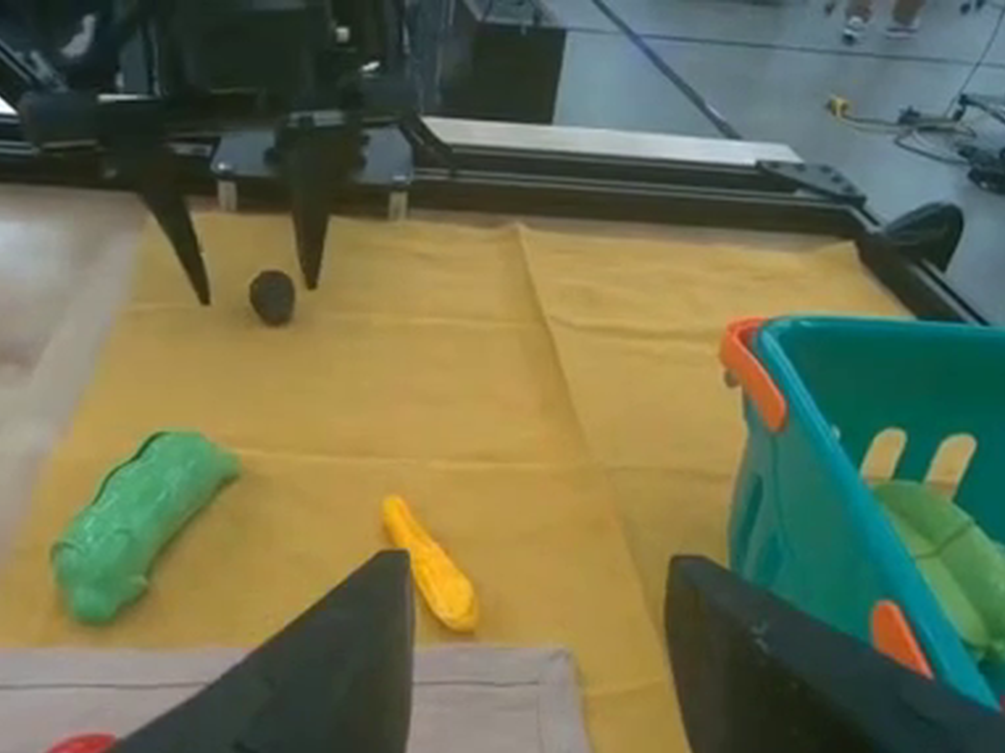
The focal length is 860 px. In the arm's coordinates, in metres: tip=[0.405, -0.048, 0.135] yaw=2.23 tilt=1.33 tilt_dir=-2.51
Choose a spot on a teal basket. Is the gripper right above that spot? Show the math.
Teal basket: at (1003, 501)
Where the gripper would land: below the image
Gap right in the image ≈ 0.208 m
Gap up in the image ≈ 0.179 m
Image right, in the arm's axes = (cos(yaw), sin(yaw)) = (cos(2.23), sin(2.23)) = (-0.612, 0.790)
Image up, in the arm's axes = (-sin(yaw), cos(yaw)) = (-0.790, -0.612)
Move = gap right · image right + gap up · image up = 0.208 · (-0.612, 0.790) + 0.179 · (-0.790, -0.612) = (-0.269, 0.055) m
Target = tip + move = (0.405, -0.048) + (-0.269, 0.055) = (0.136, 0.007) m
Length of the move = √((-0.269)² + 0.055²) = 0.275 m
Lined up (within 0.02 m)? 0.275 ≥ 0.02, so no
